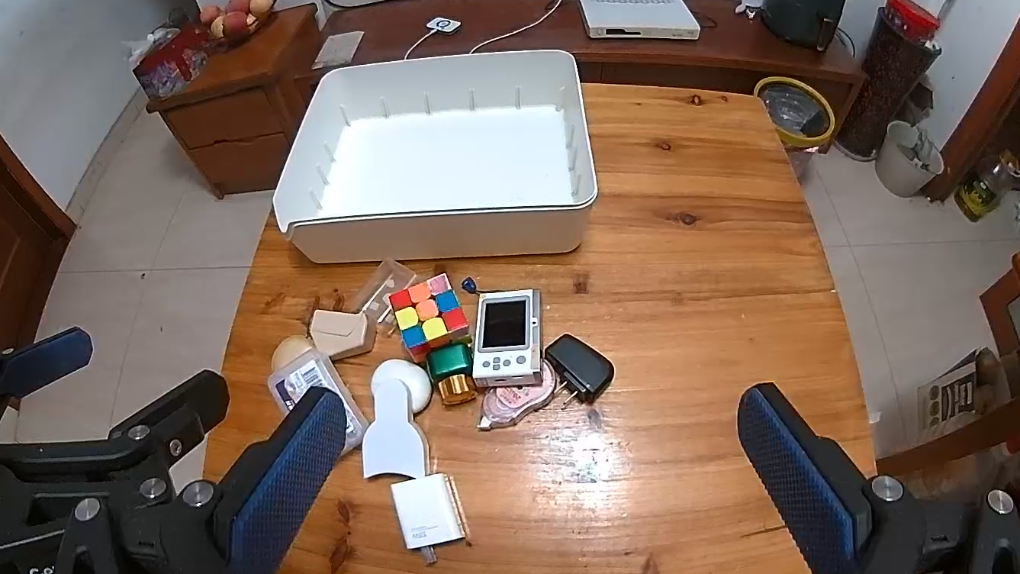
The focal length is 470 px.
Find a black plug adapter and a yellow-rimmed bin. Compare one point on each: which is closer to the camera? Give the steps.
Black plug adapter: at (579, 365), depth ≈ 37.9 cm
Yellow-rimmed bin: at (796, 111), depth ≈ 116.8 cm
Comparison: 37.9 < 116.8
Answer: black plug adapter
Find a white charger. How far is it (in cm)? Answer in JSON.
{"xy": [428, 512], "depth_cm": 31.0}
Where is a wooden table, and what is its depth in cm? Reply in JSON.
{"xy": [690, 325], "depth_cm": 42.3}
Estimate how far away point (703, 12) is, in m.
1.28
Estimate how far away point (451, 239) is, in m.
0.43
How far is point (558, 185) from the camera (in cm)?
51.0
